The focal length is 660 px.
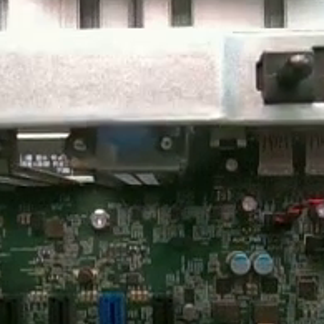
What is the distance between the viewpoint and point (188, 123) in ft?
0.382

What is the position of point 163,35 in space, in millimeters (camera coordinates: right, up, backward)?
(0, 22, -116)

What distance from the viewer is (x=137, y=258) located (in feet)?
0.859

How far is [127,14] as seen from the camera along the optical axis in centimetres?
28.8

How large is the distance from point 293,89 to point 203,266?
0.509ft

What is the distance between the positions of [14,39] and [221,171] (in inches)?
6.18

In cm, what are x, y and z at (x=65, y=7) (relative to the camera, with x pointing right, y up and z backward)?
(-4.1, 6.6, -28.7)

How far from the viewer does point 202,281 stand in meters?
0.260

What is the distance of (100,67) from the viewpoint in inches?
4.57

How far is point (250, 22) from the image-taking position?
0.286 m

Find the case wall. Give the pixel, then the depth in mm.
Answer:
(133, 82), 116 mm

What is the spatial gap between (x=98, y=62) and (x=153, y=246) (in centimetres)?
15.5

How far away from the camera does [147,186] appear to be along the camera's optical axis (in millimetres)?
264

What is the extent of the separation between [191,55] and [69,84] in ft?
0.072

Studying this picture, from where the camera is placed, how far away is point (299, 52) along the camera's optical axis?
0.116 meters
